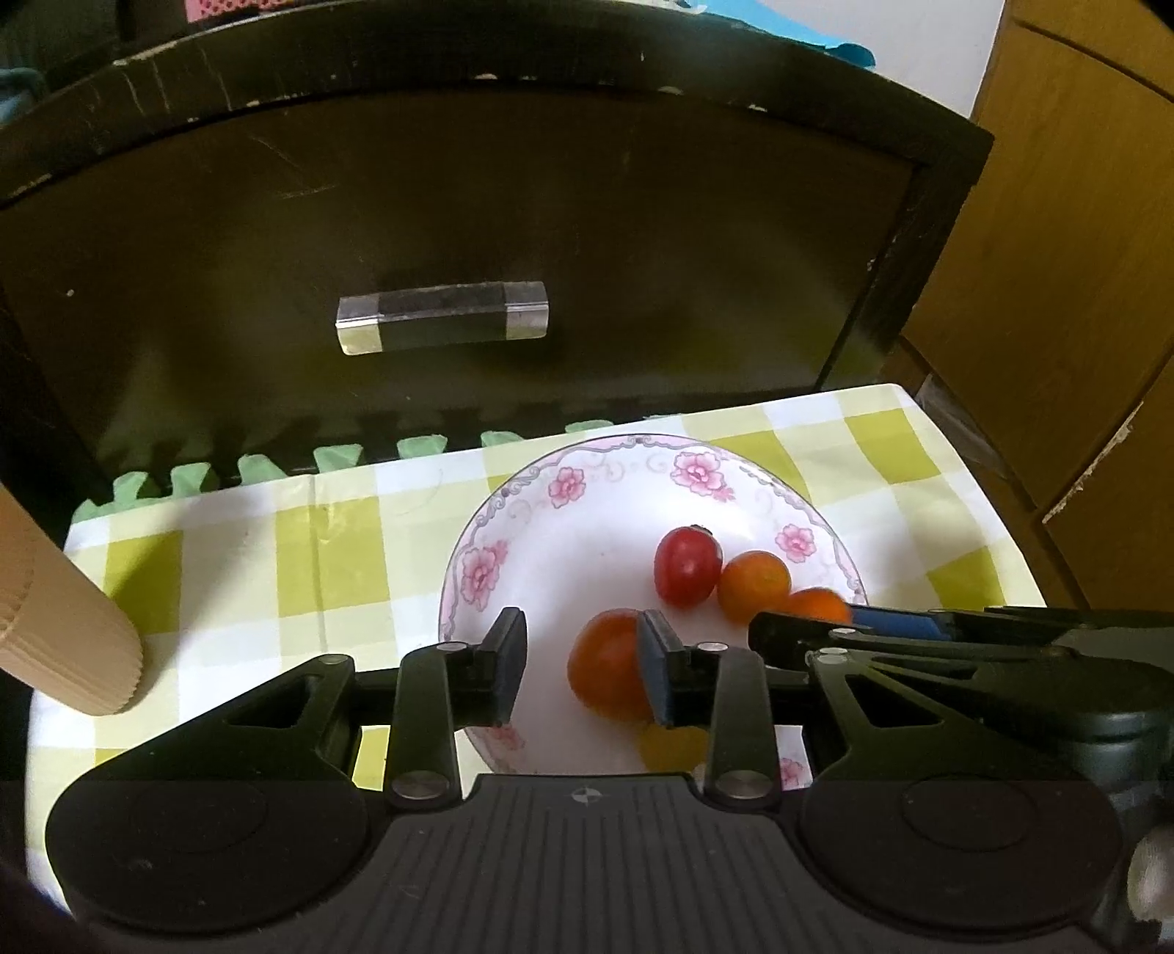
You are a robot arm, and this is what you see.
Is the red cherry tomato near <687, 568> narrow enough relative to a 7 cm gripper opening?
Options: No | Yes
Yes
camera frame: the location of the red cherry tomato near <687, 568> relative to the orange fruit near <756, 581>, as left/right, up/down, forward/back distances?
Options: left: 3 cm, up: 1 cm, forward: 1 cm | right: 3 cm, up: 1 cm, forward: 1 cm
left: 3 cm, up: 1 cm, forward: 1 cm
